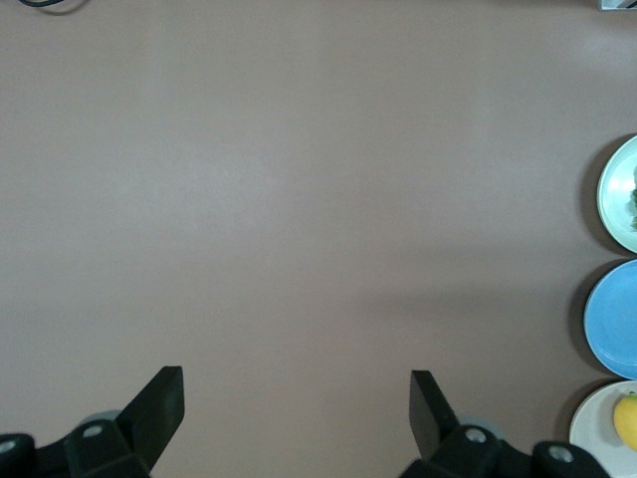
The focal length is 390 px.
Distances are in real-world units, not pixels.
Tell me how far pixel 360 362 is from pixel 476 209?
0.312m

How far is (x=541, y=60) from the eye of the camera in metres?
0.600

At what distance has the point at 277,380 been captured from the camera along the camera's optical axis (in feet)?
2.104

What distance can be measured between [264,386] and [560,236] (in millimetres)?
543

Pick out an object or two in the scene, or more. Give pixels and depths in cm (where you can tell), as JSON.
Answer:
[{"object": "mint plate", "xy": [609, 189], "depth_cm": 60.0}, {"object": "lemon", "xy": [627, 422]}]

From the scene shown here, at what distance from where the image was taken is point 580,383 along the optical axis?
63.3cm

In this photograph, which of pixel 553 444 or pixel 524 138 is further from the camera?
pixel 524 138

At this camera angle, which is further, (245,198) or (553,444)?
(245,198)

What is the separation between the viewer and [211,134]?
24.24 inches

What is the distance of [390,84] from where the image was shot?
60.6 cm

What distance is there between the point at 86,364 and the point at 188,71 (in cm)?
51.5

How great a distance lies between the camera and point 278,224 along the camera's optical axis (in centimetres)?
62.3

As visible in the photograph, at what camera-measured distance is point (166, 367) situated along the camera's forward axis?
147 mm

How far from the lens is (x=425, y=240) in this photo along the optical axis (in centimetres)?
62.1

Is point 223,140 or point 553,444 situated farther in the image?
point 223,140

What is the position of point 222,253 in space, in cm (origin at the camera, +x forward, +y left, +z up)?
(62.8, 16.1, -1.6)

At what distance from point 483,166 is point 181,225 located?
0.494 m

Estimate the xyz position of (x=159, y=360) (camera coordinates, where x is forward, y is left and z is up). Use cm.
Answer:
(64.3, 27.1, -19.7)
